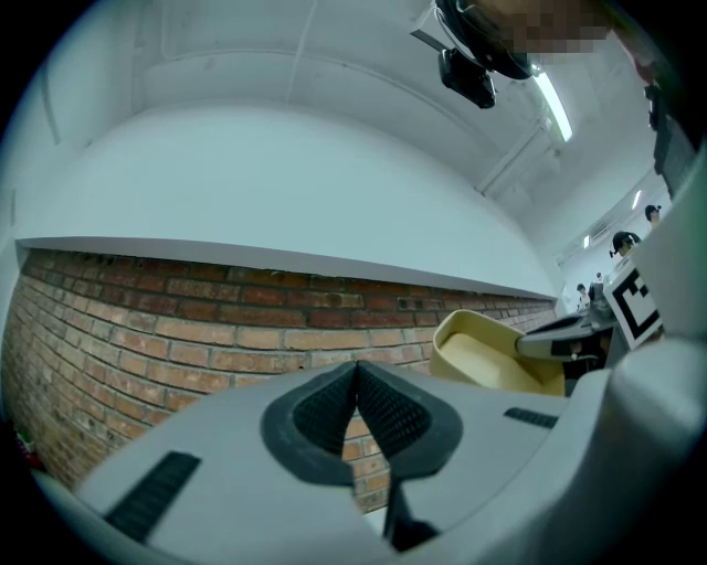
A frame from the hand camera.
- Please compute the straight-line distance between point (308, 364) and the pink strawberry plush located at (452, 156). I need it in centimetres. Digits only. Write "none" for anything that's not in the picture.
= none
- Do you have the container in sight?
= Yep
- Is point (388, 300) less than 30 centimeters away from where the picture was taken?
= Nope
